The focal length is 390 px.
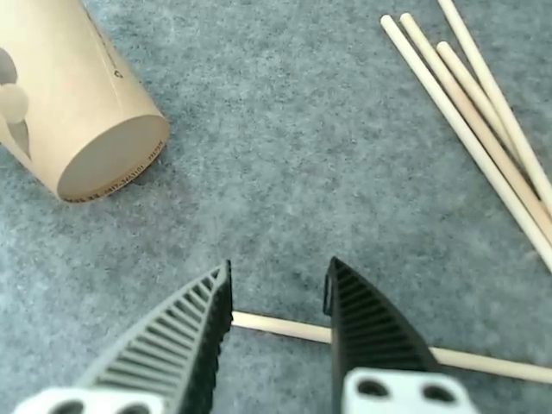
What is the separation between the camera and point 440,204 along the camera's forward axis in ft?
0.583

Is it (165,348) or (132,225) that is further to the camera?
(132,225)

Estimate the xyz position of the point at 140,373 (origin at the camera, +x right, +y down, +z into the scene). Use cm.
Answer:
(-2.8, 3.4, 8.2)

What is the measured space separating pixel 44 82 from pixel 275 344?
131 millimetres

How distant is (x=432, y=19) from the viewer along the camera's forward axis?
208 millimetres

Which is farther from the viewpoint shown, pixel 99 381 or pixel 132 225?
pixel 132 225

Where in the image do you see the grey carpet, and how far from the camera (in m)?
(285, 155), 0.186 m

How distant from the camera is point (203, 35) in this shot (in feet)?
0.666

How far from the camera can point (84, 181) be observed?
152 millimetres

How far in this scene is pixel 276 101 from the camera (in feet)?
0.630

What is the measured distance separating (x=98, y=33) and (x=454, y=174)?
161mm

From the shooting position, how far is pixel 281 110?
19.1 cm

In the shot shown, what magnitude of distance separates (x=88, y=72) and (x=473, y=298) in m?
0.175

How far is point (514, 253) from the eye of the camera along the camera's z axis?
17.2 cm

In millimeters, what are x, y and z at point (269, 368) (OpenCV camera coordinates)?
(-2, 67, 163)

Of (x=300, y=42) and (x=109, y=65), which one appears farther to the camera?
(x=300, y=42)

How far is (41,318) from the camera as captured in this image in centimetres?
17.1

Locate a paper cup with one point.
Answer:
[87,113]

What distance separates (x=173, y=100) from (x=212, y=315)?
0.130 meters
